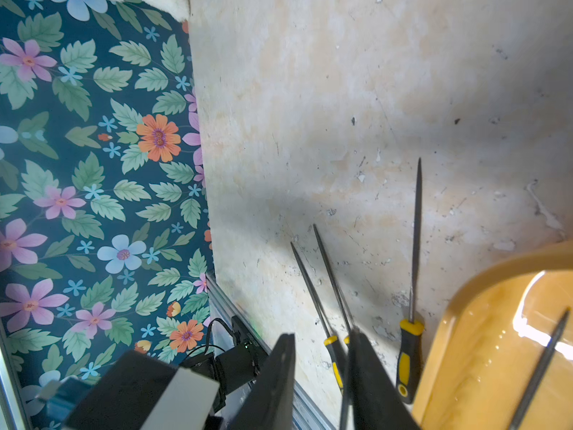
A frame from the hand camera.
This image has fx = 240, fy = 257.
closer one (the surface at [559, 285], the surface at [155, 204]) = surface at [559, 285]
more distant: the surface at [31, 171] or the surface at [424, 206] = surface at [31, 171]
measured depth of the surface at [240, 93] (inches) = 14.9
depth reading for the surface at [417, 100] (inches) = 6.2
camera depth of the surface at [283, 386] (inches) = 3.2
